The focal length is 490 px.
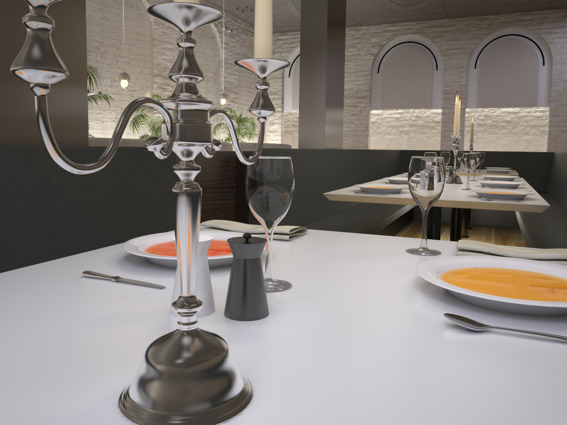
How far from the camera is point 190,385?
1.45ft

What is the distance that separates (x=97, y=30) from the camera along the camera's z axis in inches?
276

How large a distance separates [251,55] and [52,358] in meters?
11.3

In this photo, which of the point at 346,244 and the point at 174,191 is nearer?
the point at 174,191

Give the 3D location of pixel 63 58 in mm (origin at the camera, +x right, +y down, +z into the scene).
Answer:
(-956, -580, 2130)

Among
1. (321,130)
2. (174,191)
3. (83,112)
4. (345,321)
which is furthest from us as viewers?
(321,130)

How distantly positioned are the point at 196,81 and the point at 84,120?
6.56ft

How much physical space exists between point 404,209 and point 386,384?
4453mm

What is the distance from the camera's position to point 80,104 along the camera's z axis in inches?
87.8

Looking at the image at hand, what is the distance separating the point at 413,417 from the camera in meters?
0.45

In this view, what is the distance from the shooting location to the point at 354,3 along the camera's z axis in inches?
380

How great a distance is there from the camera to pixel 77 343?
0.61 metres

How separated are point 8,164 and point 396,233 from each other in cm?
491

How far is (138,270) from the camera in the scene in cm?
97

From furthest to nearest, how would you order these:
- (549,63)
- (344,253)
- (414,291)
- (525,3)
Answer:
(549,63)
(525,3)
(344,253)
(414,291)

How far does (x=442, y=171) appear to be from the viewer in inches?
44.6

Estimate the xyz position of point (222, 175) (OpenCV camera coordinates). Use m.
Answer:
(-0.36, -0.10, 2.85)

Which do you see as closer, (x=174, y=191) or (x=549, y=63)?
(x=174, y=191)

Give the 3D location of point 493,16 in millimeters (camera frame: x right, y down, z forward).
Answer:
(4424, -3697, 10355)

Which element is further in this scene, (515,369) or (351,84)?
(351,84)

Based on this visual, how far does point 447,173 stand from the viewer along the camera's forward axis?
5.50 m

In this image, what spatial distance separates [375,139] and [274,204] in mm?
12528

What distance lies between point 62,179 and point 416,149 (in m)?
11.8
